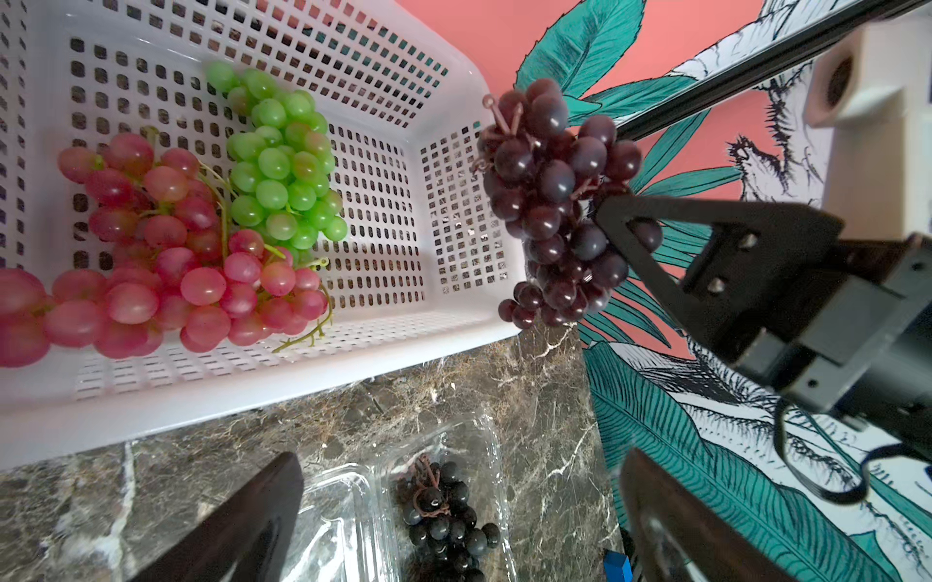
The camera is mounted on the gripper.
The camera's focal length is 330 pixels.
The side offset from the fingertips to the container @ <351, 542> works out to 3.3 in left.
Aiming the tool tip at the white basket @ <102, 63> without moving forward requires 8.7 in left and 4.4 in up.
Relative to the camera, the white basket @ <102, 63> sits at a depth of 8.0 in.
